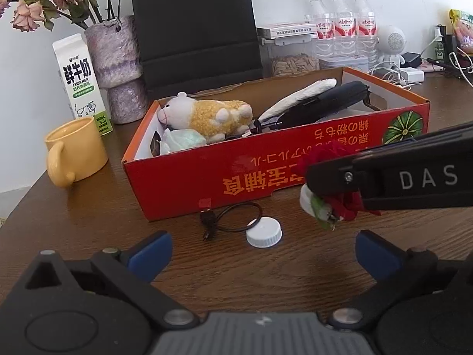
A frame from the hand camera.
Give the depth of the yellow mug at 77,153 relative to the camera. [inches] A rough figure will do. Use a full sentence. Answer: Measured from the camera, the yellow mug at 77,153 is 15 inches away.
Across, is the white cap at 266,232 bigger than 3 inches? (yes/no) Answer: no
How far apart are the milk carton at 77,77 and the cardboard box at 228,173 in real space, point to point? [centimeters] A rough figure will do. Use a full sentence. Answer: distance from the milk carton at 77,77 to the cardboard box at 228,173 is roughly 45 centimeters
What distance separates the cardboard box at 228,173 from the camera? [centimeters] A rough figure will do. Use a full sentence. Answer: The cardboard box at 228,173 has a depth from the camera of 27 centimeters.
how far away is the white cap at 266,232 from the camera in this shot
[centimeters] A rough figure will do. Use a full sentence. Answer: In this image, the depth of the white cap at 266,232 is roughly 23 centimeters.
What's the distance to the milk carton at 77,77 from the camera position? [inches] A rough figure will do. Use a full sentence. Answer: The milk carton at 77,77 lies at roughly 19 inches from the camera.
